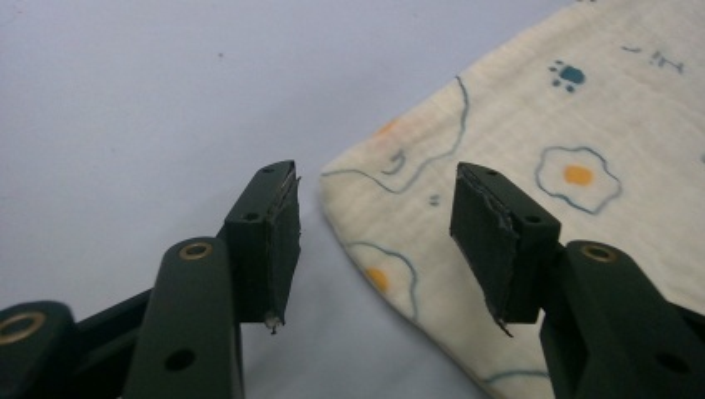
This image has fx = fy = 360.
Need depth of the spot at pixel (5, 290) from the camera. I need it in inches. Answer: 4.2in, roughly.
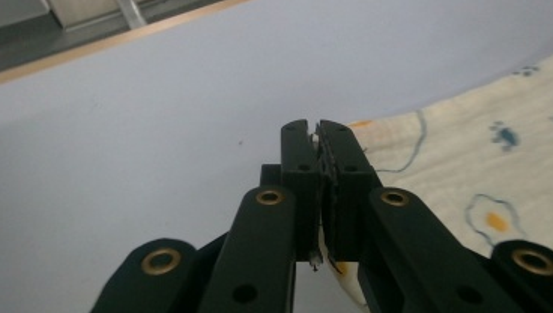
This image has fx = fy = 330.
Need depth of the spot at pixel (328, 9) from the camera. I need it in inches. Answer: 10.3in, roughly.
